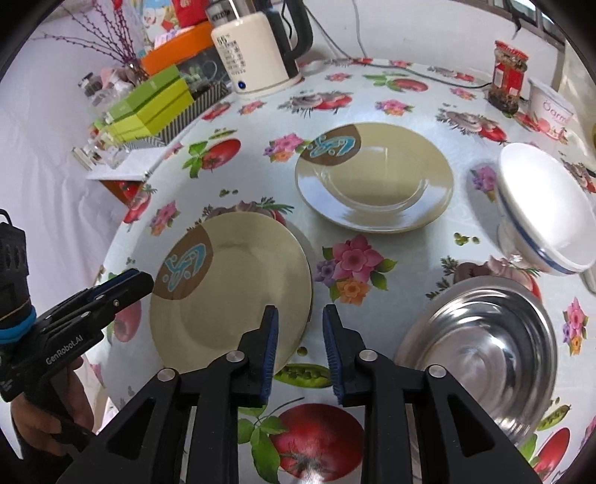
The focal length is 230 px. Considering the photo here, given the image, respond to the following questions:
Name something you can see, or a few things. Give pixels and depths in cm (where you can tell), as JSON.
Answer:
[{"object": "flat plate", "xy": [231, 293], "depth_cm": 16.8}, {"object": "deeper plate", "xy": [374, 177], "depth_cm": 20.0}, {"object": "shiny metal bowl", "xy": [480, 342], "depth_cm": 11.5}, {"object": "white bowl", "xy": [545, 208]}, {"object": "white tub", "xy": [551, 110]}, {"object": "jar", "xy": [508, 76]}]

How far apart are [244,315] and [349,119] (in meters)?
0.268

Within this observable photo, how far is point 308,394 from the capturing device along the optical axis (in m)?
0.137

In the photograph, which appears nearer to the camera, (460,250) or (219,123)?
(460,250)

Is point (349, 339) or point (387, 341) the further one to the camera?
point (387, 341)

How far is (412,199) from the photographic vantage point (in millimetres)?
178

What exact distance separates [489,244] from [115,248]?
0.470 m

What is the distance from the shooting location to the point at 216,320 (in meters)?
0.163

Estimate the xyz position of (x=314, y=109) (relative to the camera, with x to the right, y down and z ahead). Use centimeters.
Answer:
(2.6, -21.6, 29.5)

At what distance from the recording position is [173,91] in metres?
0.368

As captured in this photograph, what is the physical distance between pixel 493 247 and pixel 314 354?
6.83 inches

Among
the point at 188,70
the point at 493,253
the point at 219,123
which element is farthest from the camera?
the point at 188,70

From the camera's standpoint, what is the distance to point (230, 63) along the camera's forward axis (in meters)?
0.310

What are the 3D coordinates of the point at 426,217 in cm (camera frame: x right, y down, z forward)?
(9.9, -2.7, 15.5)

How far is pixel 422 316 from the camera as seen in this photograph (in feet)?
0.353

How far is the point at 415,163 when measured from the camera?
0.192 meters

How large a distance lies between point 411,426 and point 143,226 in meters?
0.370

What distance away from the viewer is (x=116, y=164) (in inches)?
18.42
